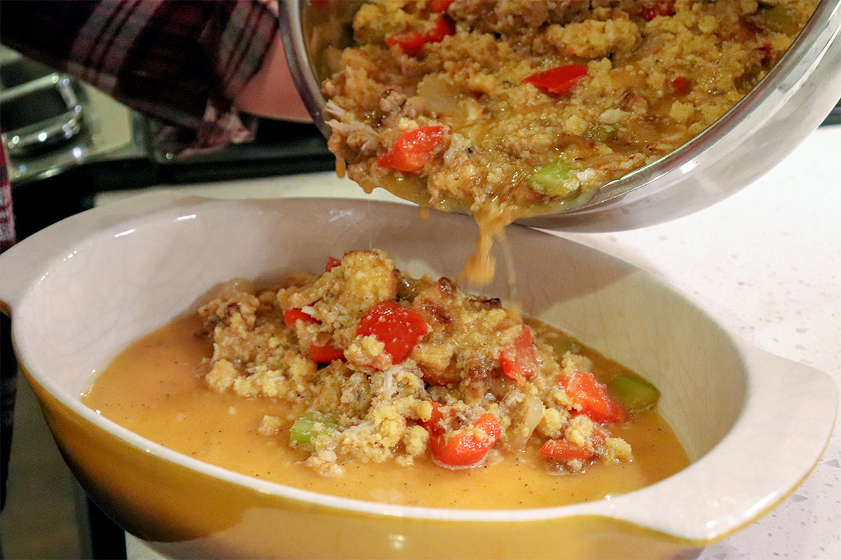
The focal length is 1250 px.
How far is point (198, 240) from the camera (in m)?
0.546
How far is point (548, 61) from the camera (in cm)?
51.1
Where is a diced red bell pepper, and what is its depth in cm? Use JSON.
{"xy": [461, 440], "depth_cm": 45.2}
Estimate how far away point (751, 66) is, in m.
0.475
